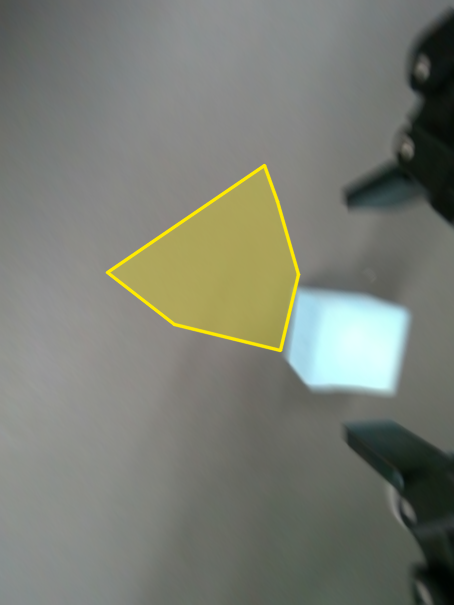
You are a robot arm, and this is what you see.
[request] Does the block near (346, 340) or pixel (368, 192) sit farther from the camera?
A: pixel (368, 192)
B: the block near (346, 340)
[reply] B
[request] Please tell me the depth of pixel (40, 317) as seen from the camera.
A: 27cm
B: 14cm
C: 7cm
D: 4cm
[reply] A
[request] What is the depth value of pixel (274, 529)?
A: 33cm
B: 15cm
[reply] A
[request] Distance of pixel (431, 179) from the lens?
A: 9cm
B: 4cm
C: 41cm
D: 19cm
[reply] A
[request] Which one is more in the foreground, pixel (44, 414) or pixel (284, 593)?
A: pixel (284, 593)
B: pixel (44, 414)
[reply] B
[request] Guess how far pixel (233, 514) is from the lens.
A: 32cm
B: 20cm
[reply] A
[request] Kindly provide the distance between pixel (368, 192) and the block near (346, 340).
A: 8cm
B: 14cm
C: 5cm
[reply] B
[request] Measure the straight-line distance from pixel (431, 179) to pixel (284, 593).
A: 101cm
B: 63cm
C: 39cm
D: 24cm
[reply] C
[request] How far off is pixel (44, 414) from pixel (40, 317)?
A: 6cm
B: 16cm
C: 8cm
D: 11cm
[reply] C
